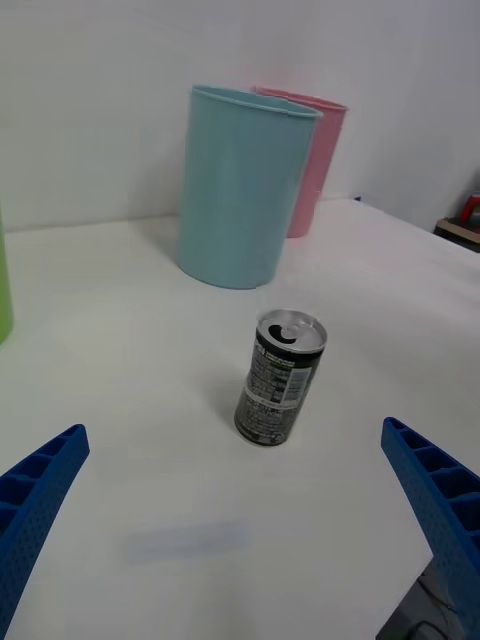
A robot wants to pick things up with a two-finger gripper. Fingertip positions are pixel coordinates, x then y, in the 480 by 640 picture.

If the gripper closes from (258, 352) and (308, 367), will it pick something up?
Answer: No

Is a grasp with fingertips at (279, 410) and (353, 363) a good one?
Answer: No

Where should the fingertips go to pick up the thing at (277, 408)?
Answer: [[237, 345], [330, 373]]

